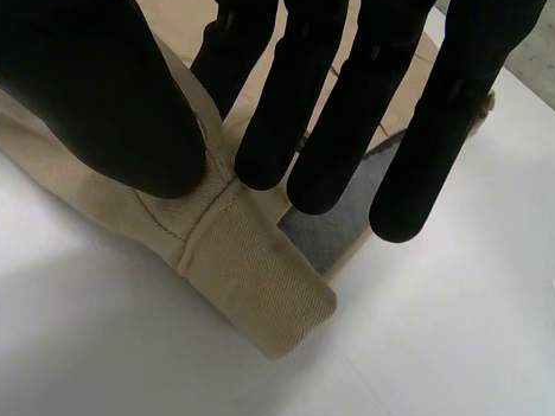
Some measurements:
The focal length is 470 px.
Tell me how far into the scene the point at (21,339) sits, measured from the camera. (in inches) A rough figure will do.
5 in
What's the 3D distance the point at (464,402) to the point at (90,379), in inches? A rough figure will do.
6 in
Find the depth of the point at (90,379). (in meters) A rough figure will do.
0.13 m
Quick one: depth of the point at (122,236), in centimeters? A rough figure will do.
16 cm
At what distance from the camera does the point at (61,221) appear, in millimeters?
154 mm
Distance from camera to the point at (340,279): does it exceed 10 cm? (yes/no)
yes
